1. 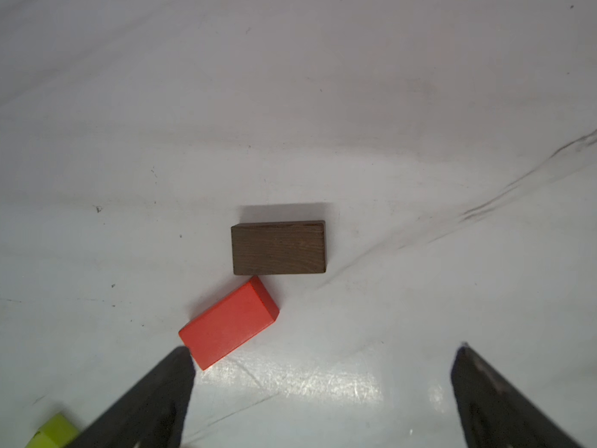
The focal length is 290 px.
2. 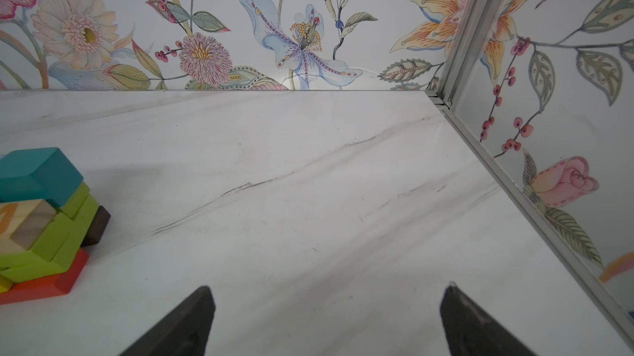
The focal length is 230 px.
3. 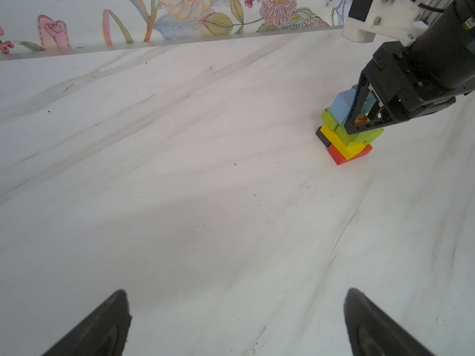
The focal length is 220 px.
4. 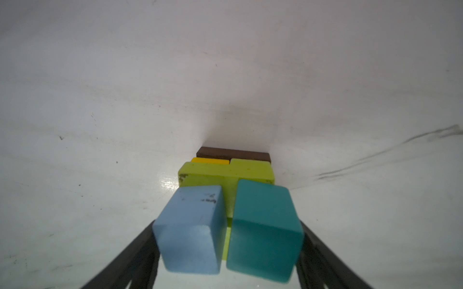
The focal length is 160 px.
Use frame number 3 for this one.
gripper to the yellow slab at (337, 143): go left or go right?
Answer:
right
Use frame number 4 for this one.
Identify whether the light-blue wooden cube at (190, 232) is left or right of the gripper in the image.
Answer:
left
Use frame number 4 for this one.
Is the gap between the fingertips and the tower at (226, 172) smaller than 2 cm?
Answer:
no
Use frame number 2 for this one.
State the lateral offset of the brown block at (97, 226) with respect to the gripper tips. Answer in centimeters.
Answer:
19.7 to the left
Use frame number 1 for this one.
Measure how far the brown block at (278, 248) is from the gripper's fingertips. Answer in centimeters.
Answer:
9.3
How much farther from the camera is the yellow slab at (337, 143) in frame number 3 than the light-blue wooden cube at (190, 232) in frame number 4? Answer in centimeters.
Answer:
25.0
